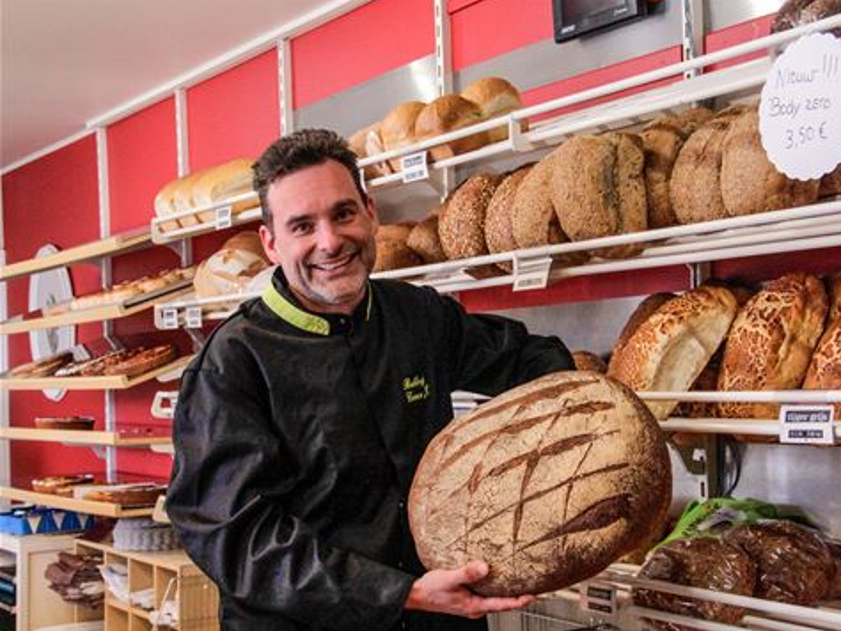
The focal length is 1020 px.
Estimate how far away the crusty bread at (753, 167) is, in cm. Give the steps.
Edges: (754, 105), (754, 214)
Real size ≈ 18.8 cm
Size in the image = 214 − 105 = 109 px
Distance = focal length × real size / size in the image = 1020 × 18.8 / 109 = 175.9 cm
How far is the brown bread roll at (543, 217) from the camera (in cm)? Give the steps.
Edges: (547, 154), (582, 264)
Real size ≈ 24.0 cm
Size in the image = √((582 − 547)² + (264 − 154)²) = 115 px
Distance = focal length × real size / size in the image = 1020 × 24.0 / 115 = 212.9 cm
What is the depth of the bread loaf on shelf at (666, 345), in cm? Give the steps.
Edges: (727, 287), (633, 391)
Real size ≈ 26.5 cm
Size in the image = √((727 − 633)² + (391 − 287)²) = 140 px
Distance = focal length × real size / size in the image = 1020 × 26.5 / 140 = 193.1 cm
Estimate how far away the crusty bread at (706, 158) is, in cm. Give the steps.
Edges: (719, 112), (702, 221)
Real size ≈ 20.8 cm
Size in the image = √((719 − 702)² + (221 − 112)²) = 110 px
Distance = focal length × real size / size in the image = 1020 × 20.8 / 110 = 192.9 cm
